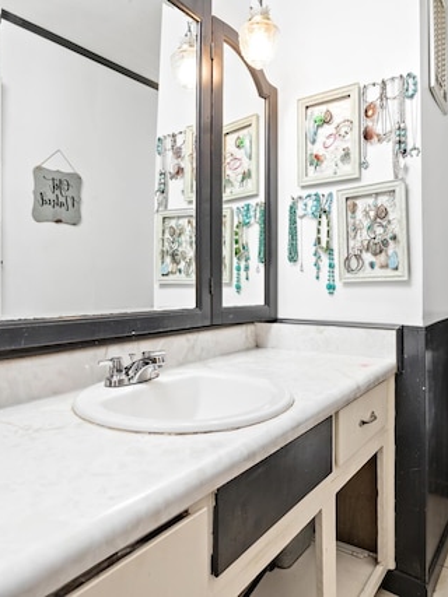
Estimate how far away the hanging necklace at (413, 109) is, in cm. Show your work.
Opposite edges: (411, 71), (413, 157)
True size: about 28.9 cm
Apparent size = sqrt((413 - 411)^2 + (157 - 71)^2) = 86 px
Focal length: about 450 px
Distance from the camera = focal length * true size / apparent size = 450 * 28.9 / 86 = 151.2 cm
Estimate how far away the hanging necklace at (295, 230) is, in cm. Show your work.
Opposite edges: (294, 196), (292, 264)
True size: about 26.6 cm
Apparent size = sqrt((294 - 292)^2 + (264 - 196)^2) = 68 px
Distance from the camera = focal length * true size / apparent size = 450 * 26.6 / 68 = 176.0 cm
